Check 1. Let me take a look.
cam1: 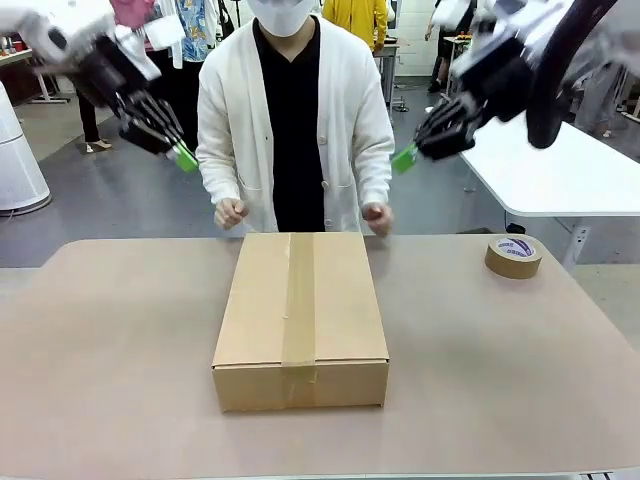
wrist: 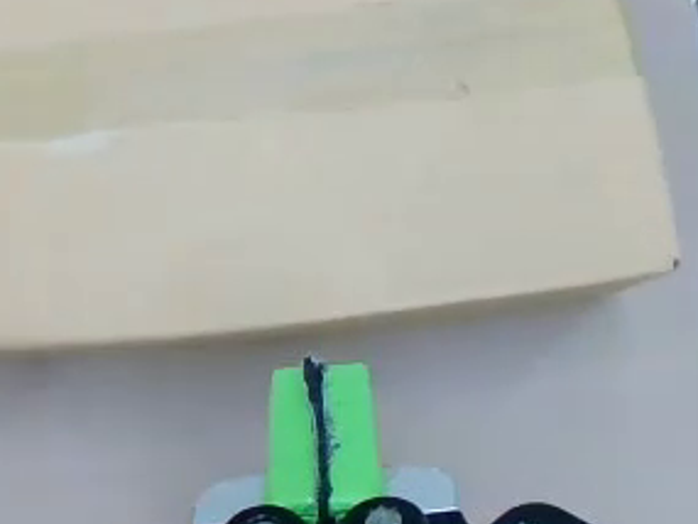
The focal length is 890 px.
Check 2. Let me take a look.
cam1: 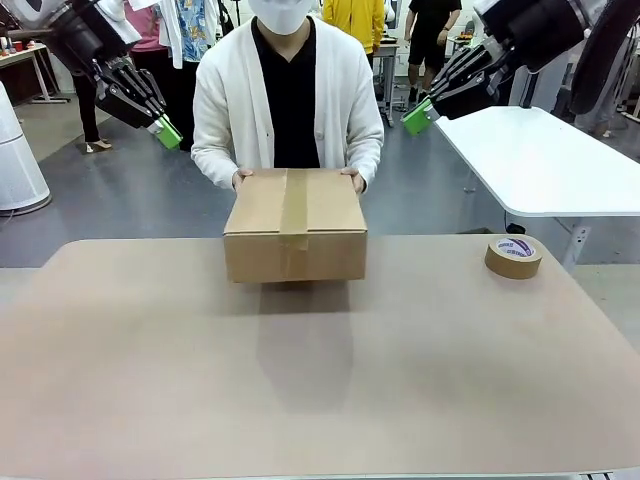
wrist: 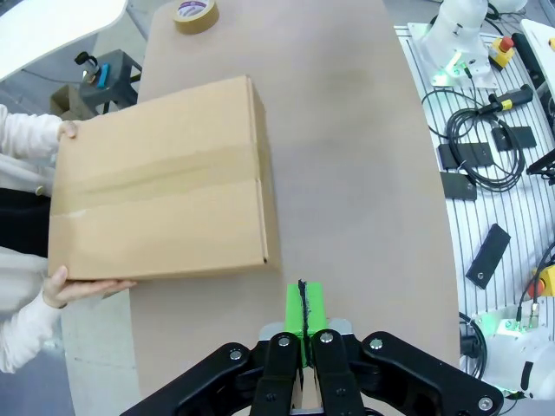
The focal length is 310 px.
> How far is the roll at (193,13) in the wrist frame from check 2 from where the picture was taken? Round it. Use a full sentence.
The range from the camera to the roll at (193,13) in the wrist frame from check 2 is 61 cm.
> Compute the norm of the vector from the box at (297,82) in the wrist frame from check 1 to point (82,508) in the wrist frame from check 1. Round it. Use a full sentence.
The real-world distance between the box at (297,82) in the wrist frame from check 1 and point (82,508) in the wrist frame from check 1 is approximately 27 cm.
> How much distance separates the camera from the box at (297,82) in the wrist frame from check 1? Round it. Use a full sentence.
The distance from the camera to the box at (297,82) in the wrist frame from check 1 is 41 cm.
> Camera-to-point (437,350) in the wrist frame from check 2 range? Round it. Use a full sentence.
The camera is separated from point (437,350) in the wrist frame from check 2 by 46 cm.
